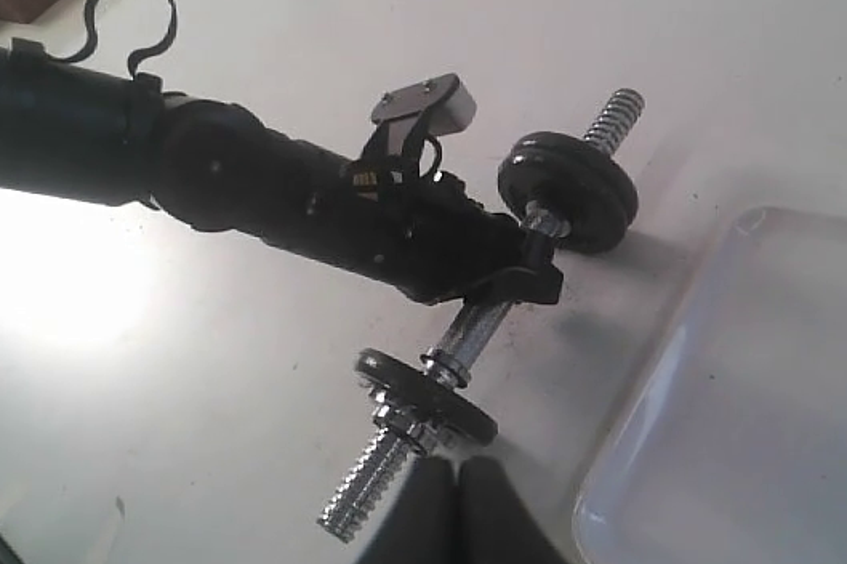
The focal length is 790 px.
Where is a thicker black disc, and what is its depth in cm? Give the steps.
Pixel: (570, 193)
Edges: (510, 149), (626, 230)
Size in the image = sqrt((626 - 510)^2 + (230 - 149)^2) = 141 px
Physical size ≈ 8.4 cm
Depth = focal length * physical size / size in the image = 790 * 8.4 / 141 = 47.1 cm
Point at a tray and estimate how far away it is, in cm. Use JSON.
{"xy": [794, 425], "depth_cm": 41.6}
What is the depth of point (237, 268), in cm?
64.8
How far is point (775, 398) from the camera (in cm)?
42.9
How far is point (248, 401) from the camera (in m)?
0.55
